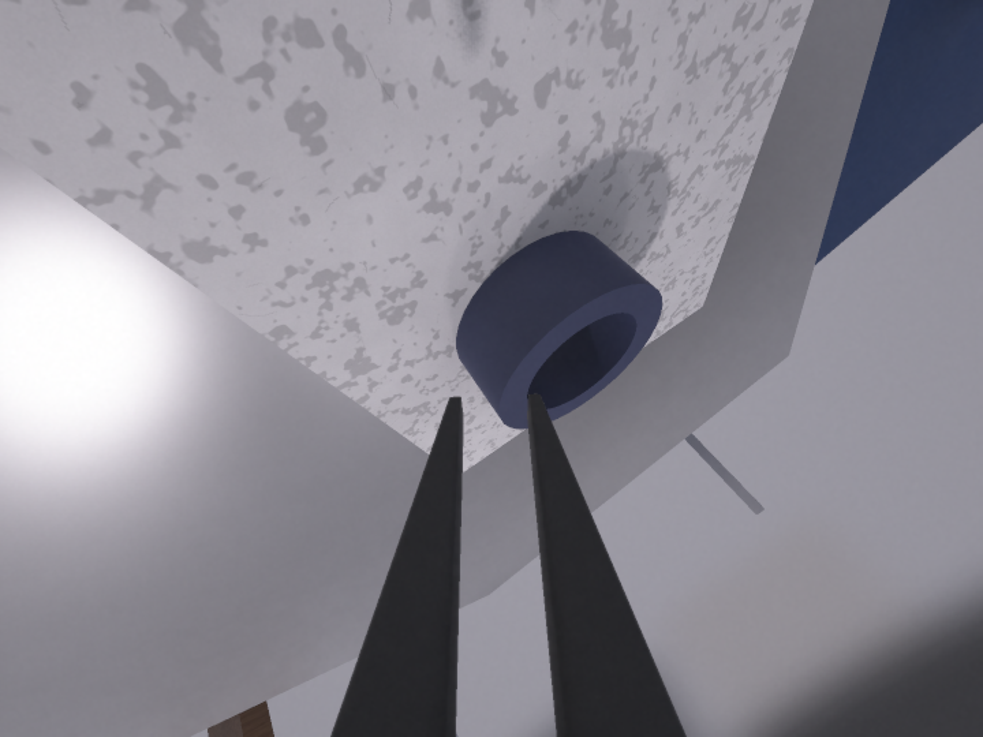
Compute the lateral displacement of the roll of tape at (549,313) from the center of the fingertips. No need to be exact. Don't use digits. Three centimetres to the right
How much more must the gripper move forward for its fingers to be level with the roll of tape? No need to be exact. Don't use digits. Seven centimetres
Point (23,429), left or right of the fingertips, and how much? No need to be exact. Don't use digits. Sixteen centimetres to the left
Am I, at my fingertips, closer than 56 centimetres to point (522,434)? Yes
